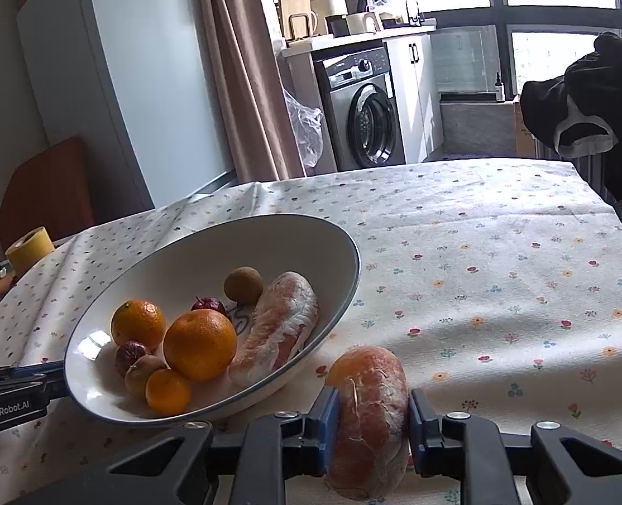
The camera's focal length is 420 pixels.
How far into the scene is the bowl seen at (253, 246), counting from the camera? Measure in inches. 13.1 in.
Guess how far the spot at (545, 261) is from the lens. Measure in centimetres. 25.6 cm.
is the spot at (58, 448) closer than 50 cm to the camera Yes.
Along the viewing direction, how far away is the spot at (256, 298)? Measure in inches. 11.4 in.
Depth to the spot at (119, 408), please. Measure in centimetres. 20.9 cm.
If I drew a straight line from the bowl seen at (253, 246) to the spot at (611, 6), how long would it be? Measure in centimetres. 271.1 cm.
